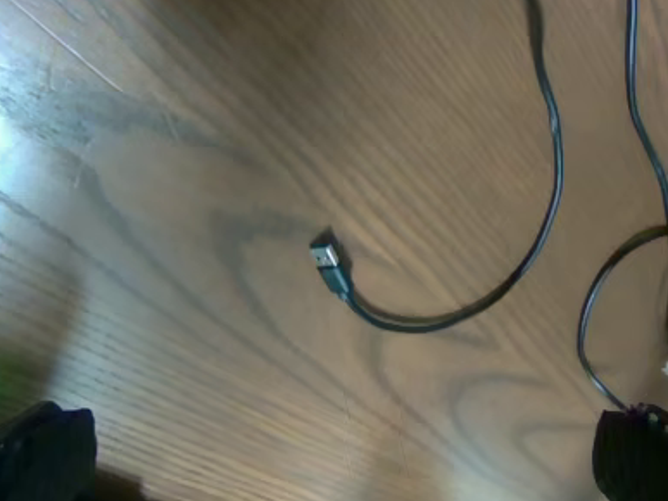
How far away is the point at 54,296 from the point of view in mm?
256

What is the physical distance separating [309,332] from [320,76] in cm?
14.2

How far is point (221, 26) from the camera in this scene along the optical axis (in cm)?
22.7

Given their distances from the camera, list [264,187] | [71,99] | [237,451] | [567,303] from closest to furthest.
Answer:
[71,99]
[264,187]
[237,451]
[567,303]

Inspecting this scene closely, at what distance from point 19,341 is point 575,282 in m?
0.336

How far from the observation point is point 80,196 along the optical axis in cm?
23.9

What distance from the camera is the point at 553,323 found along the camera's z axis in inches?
15.58

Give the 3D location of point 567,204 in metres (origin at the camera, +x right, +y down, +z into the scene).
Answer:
(0.146, -0.029, 0.345)

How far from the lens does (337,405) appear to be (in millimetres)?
354

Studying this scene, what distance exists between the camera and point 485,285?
35.2 cm

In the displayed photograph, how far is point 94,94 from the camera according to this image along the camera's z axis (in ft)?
0.730

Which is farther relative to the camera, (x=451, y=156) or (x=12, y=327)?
(x=451, y=156)

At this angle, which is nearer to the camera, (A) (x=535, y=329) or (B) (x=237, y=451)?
(B) (x=237, y=451)

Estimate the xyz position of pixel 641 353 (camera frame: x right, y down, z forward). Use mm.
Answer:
(254, 85, 457)

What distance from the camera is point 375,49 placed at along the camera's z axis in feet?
0.835

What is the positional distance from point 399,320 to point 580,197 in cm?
13.8

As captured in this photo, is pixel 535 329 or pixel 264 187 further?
pixel 535 329

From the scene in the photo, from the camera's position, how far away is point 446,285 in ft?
1.116

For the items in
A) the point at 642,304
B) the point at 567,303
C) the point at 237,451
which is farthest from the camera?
the point at 642,304

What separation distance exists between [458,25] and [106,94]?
16.2 centimetres

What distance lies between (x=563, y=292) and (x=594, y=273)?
0.088 feet

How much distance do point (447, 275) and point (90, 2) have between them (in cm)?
23.1

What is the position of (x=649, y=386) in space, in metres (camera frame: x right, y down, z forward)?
(0.278, 0.119, 0.487)
